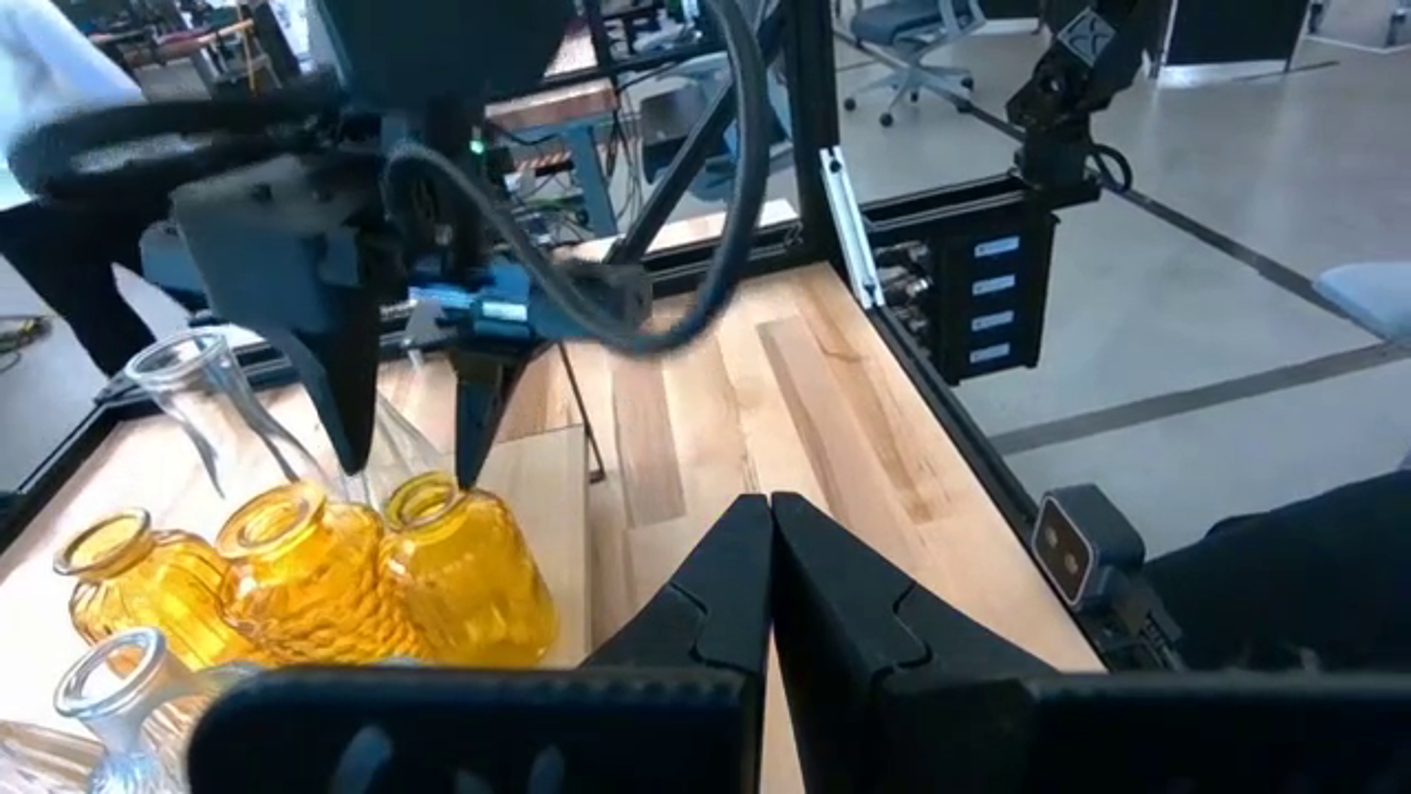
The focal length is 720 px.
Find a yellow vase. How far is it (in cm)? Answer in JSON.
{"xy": [457, 561], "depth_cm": 30.1}
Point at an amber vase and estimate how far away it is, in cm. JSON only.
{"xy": [148, 572], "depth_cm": 29.6}
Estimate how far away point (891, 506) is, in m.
0.441
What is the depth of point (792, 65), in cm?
60.6
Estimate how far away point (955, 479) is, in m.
0.450
